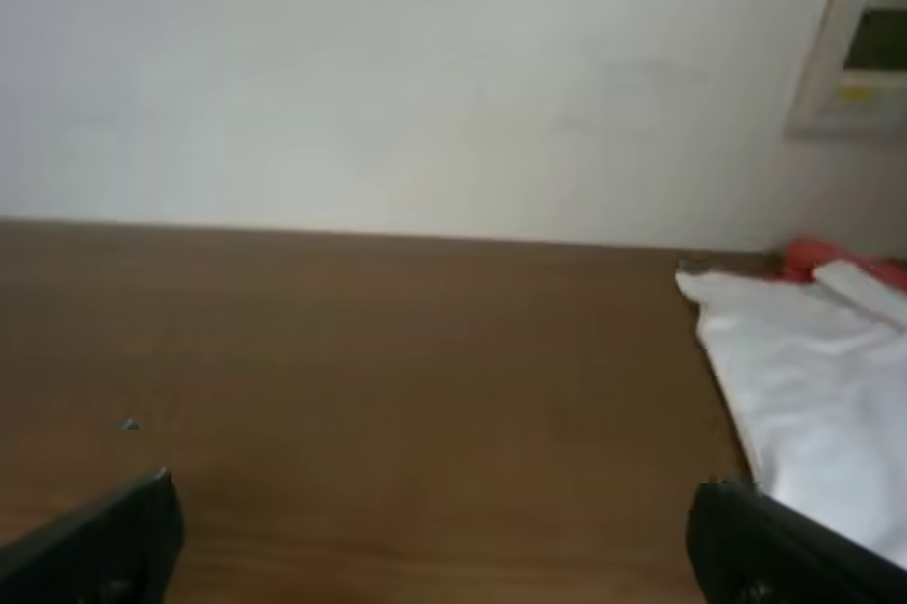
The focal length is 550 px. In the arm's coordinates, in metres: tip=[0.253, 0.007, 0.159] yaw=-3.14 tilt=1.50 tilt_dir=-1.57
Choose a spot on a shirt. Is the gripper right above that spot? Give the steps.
Shirt: at (844, 403)
Where the gripper would land: below the image
Gap right in the image ≈ 0.284 m
Gap up in the image ≈ 0.230 m
Image right, in the arm's axes = (cos(yaw), sin(yaw)) = (cos(-3.14), sin(-3.14)) = (-1.000, -0.002)
Image up, in the arm's axes = (-sin(yaw), cos(yaw)) = (0.002, -1.000)
Move = gap right · image right + gap up · image up = 0.284 · (-1.000, -0.002) + 0.230 · (0.002, -1.000) = (-0.284, -0.231) m
New position = tip + move = (0.253, 0.007) + (-0.284, -0.231) = (-0.031, -0.224) m
Length of the move = √((-0.284)² + (-0.231)²) = 0.366 m
Lined up (within 0.02 m)? 0.366 ≥ 0.02, so no
